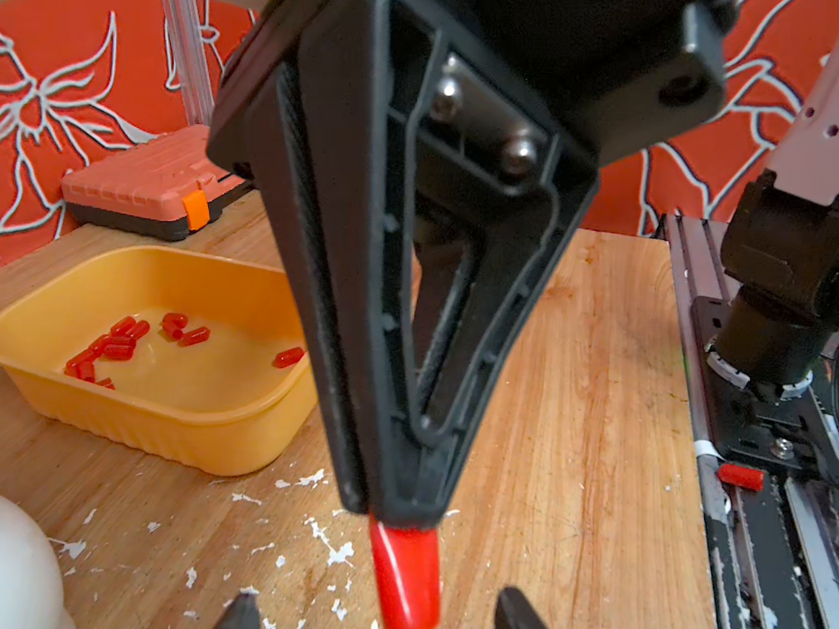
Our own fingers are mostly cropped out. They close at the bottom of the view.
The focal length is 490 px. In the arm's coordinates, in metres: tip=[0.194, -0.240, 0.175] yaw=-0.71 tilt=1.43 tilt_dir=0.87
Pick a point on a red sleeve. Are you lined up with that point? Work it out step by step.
Red sleeve: at (407, 578)
Where the gripper would land if lowered straight down: (371, 613)
Gap right in the picture ≈ 0.007 m
Gap up in the picture ≈ -0.002 m
Picture right, in the arm's axes = (cos(yaw), sin(yaw)) = (cos(-0.71), sin(-0.71)) = (0.758, -0.652)
Picture up, in the arm's axes = (-sin(yaw), cos(yaw)) = (0.652, 0.758)
Move = gap right × picture right + gap up × picture up = 0.007 × (0.758, -0.652) + (-0.002) × (0.652, 0.758) = (0.004, -0.006) m
New position = tip + move = (0.194, -0.240) + (0.004, -0.006) = (0.198, -0.246) m
Distance to move = √(0.004² + (-0.006)²) = 0.007 m
Lined up (within 0.02 m)? 0.007 < 0.02, so yes
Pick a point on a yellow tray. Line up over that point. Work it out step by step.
Yellow tray: at (151, 429)
Where the gripper would land if lowered straight down: (371, 613)
Gap right in the picture ≈ -0.145 m
Gap up in the picture ≈ 0.175 m
Picture right, in the arm's axes = (cos(yaw), sin(yaw)) = (cos(-0.71), sin(-0.71)) = (0.758, -0.652)
Picture up, in the arm's axes = (-sin(yaw), cos(yaw)) = (0.652, 0.758)
Move = gap right × picture right + gap up × picture up = -0.145 × (0.758, -0.652) + 0.175 × (0.652, 0.758) = (0.004, 0.227) m
New position = tip + move = (0.194, -0.240) + (0.004, 0.227) = (0.198, -0.013) m
Distance to move = √(0.004² + 0.227²) = 0.227 m
Lined up to begin with (within 0.02 m)? 0.227 ≥ 0.02, so no
